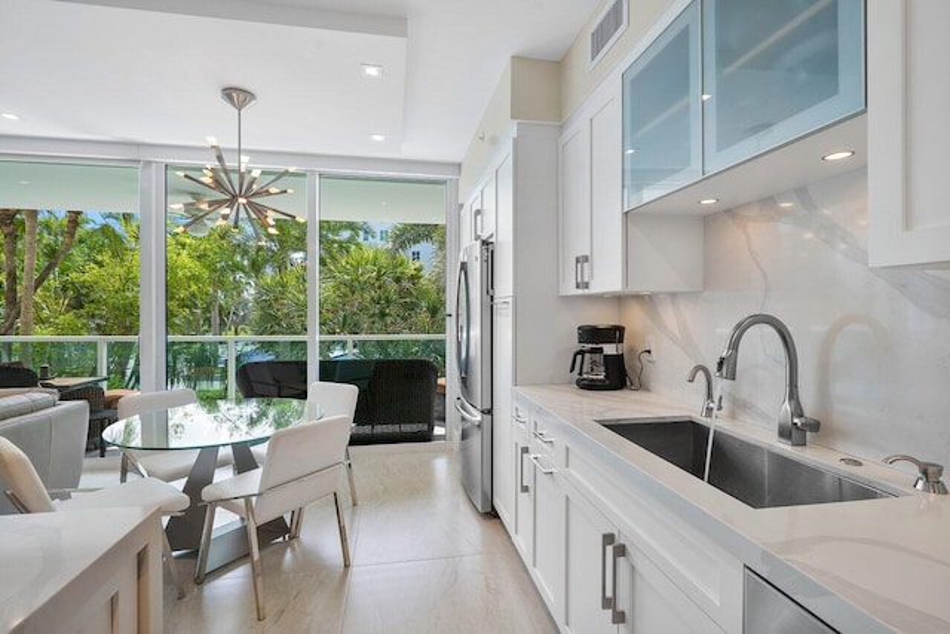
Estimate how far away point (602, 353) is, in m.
2.406
